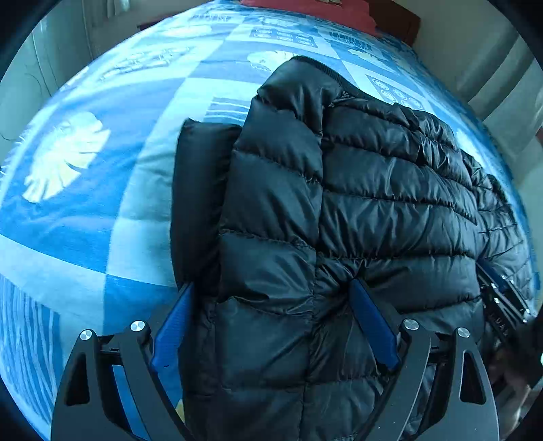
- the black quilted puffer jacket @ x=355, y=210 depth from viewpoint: 10.2 centimeters
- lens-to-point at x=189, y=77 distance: 18.5 centimeters
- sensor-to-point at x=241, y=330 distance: 8.1 centimeters
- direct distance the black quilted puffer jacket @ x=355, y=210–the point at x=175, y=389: 14.2 centimeters
